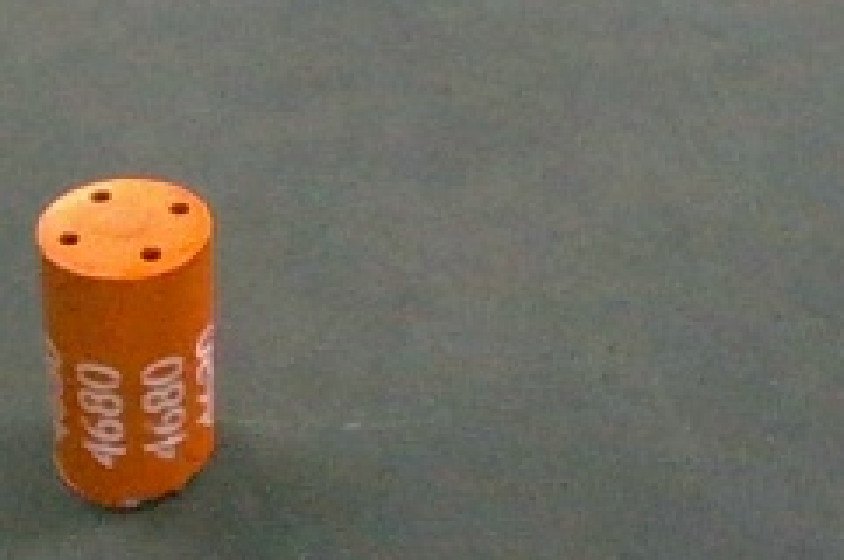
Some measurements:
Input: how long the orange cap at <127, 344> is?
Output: About 3.5 inches
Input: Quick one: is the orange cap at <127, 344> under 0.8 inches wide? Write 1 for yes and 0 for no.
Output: 0
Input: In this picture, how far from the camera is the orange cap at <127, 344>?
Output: About 13.9 inches
